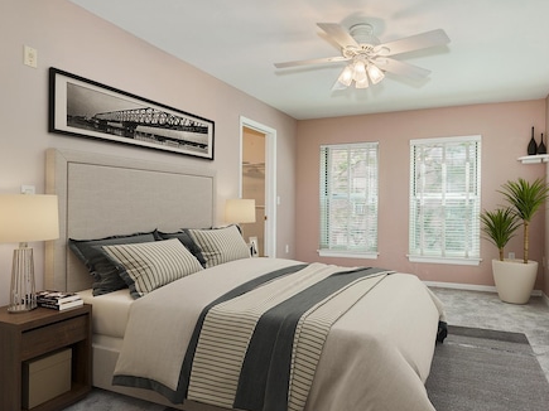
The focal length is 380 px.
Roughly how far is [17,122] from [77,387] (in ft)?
5.61

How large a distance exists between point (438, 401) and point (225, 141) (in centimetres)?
340

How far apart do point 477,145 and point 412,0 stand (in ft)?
10.4

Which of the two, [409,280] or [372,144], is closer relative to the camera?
[409,280]

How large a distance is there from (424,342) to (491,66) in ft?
9.87

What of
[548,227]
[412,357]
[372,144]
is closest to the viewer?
[412,357]

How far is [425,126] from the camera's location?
5.33 metres

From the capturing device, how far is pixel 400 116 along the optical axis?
5509 millimetres

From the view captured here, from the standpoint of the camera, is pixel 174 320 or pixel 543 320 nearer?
pixel 174 320

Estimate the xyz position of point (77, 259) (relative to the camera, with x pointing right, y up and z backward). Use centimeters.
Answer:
(-137, -38, -285)

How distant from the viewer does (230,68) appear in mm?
4064

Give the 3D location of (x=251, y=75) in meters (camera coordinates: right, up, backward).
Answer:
(-0.23, 1.44, -4.22)

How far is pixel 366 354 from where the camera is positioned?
165 cm

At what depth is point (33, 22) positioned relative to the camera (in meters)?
2.68

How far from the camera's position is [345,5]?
2.65 meters

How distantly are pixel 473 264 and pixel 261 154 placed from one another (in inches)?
142

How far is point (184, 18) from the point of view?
3046 mm

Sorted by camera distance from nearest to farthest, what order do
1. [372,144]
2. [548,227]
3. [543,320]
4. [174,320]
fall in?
[174,320] < [543,320] < [548,227] < [372,144]

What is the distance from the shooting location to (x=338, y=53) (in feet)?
11.9

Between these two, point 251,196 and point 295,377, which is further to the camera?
point 251,196

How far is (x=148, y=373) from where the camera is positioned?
2176 millimetres

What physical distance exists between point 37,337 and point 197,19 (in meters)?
2.43

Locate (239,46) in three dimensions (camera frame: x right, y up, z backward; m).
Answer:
(-0.30, 1.45, -3.48)
